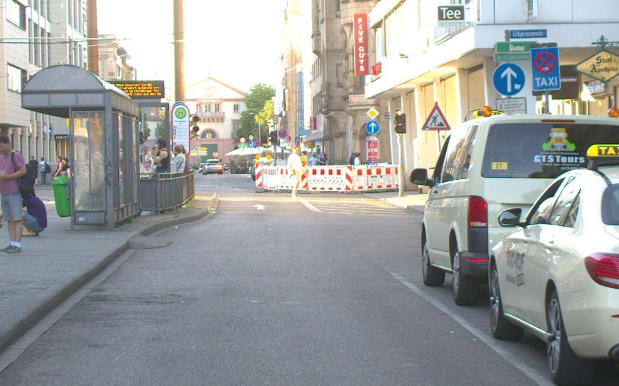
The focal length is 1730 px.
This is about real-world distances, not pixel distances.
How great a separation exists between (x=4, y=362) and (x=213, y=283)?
8014 millimetres

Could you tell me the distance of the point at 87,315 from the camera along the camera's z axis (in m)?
16.5

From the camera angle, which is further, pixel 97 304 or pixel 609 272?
pixel 97 304

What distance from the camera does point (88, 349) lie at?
538 inches

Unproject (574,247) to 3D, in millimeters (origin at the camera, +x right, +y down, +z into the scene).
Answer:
(1773, 365, 11595)

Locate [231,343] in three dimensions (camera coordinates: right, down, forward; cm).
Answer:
(-64, 121, 1403)

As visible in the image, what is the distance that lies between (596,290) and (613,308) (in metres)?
0.29

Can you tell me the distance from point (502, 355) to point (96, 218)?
19118 millimetres

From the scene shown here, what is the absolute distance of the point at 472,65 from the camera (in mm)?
54211

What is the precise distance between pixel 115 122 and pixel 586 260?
69.6 feet

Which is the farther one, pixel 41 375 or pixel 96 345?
pixel 96 345

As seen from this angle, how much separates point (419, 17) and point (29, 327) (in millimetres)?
53137

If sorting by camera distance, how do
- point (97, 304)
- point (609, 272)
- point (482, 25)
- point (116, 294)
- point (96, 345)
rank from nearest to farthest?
point (609, 272) → point (96, 345) → point (97, 304) → point (116, 294) → point (482, 25)

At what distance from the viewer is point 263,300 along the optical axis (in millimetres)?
18147

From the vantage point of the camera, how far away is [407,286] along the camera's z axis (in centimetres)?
2060

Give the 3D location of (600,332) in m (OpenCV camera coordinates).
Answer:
(1.82, 0.87, 10.85)

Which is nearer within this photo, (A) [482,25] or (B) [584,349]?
(B) [584,349]

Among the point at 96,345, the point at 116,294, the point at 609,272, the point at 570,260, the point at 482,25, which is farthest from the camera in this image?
the point at 482,25

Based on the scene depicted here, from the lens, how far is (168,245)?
2865 cm

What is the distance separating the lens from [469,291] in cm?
1775

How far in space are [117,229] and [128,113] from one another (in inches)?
87.6

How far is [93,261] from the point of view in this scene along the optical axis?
2273 cm

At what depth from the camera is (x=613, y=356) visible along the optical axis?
35.4ft
